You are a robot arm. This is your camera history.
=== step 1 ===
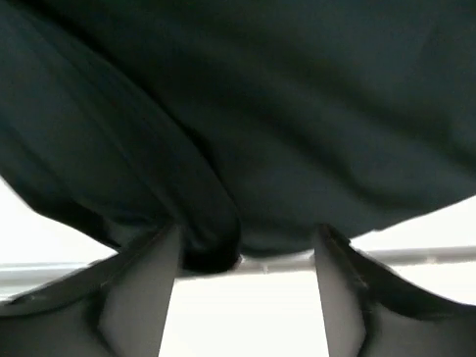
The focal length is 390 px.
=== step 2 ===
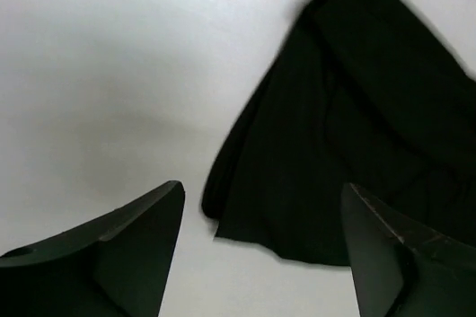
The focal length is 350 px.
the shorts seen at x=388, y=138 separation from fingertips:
236 mm.
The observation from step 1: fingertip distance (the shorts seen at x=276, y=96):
73 mm.
